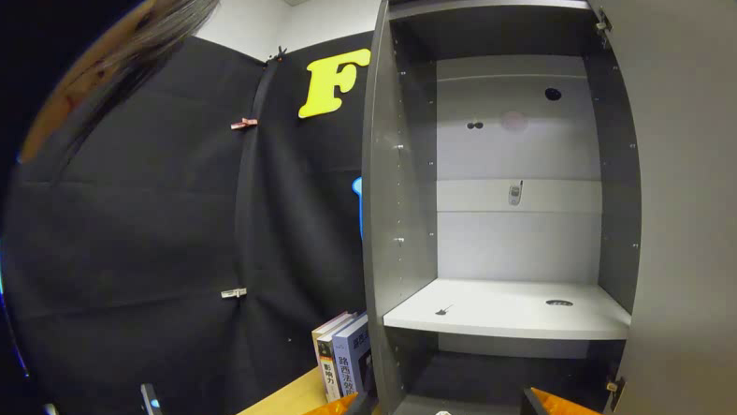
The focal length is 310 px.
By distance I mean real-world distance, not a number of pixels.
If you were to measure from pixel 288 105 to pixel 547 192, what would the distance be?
0.965m

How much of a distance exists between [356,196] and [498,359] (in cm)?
64.9

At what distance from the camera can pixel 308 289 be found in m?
0.986

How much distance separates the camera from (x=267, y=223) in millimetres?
1092

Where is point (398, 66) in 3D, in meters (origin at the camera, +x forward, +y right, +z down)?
(0.459, 0.034, -0.273)

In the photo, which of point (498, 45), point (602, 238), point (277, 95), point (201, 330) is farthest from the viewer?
point (277, 95)

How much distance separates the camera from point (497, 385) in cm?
41.5

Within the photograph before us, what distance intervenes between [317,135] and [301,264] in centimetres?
49.3

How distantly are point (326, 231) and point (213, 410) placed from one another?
93.8 cm

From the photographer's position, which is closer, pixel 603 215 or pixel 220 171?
pixel 603 215

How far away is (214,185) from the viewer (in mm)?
1024

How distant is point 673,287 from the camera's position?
157 millimetres

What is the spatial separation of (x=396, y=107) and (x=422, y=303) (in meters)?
0.348

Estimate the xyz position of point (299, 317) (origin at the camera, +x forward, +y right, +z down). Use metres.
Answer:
(1.031, -0.275, 0.442)

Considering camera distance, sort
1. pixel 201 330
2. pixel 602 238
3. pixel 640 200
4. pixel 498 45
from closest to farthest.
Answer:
pixel 640 200 → pixel 602 238 → pixel 498 45 → pixel 201 330

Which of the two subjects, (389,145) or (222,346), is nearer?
(389,145)

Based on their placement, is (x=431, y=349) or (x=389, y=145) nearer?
(x=389, y=145)

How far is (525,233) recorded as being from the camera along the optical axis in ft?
1.692

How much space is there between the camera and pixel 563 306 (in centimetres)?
34.2

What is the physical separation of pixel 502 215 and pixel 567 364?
381 millimetres

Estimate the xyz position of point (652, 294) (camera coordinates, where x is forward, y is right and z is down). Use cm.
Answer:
(19.2, 29.0, 8.9)

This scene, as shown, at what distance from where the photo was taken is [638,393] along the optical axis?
0.525ft

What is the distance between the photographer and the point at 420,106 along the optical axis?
544mm
